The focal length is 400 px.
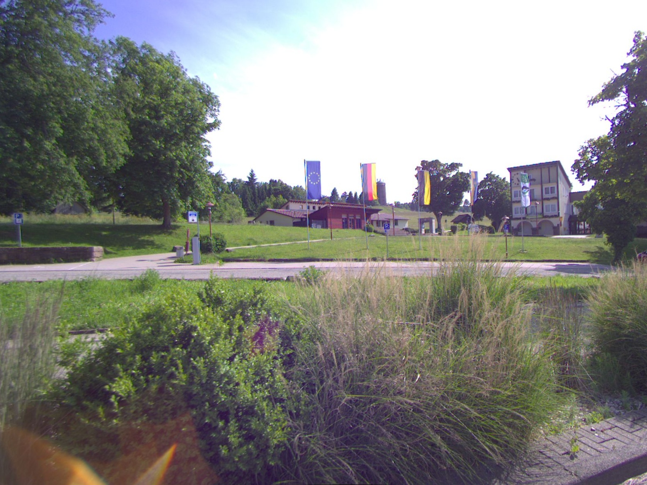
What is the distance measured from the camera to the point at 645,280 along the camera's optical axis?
400 centimetres

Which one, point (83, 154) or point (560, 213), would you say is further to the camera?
point (560, 213)

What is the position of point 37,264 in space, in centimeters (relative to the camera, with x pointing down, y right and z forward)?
(107, -1437, 2107)

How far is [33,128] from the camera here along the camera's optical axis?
24033 mm

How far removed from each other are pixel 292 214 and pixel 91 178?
44.2 meters

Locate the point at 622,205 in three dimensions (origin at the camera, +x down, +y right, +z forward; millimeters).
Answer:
(-2711, 23120, 29344)

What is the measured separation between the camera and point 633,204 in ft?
96.7

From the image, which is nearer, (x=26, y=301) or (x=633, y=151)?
(x=26, y=301)

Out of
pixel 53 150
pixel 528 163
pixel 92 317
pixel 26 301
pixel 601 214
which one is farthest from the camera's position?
pixel 528 163

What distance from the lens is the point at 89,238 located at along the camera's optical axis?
29928mm

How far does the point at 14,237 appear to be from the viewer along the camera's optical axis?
25631 mm

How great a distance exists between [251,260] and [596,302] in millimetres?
23354

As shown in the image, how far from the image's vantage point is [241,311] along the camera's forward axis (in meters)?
7.74

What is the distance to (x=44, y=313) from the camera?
6644mm

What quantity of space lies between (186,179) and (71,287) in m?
27.5

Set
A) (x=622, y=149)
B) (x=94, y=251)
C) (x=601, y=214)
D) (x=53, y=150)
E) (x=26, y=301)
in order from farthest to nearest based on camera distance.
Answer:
(x=601, y=214)
(x=94, y=251)
(x=53, y=150)
(x=622, y=149)
(x=26, y=301)

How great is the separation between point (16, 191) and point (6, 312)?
6440 centimetres

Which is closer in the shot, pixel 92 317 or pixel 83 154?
pixel 92 317

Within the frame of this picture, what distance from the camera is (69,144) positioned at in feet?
84.0

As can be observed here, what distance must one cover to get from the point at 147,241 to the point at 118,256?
6.09 metres

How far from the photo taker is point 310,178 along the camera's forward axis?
32785 millimetres

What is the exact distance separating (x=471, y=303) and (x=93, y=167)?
3182cm

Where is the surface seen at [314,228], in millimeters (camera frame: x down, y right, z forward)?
(-1798, -1144, 54867)
